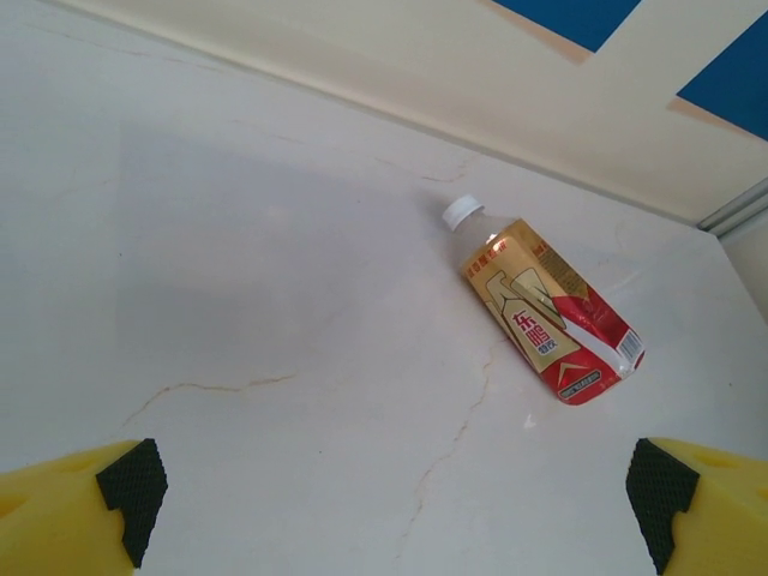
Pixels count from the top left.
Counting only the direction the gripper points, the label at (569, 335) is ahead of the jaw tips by 8.7 in.
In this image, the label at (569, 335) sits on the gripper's right.
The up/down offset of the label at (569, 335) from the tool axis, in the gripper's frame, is 4.1 in down.
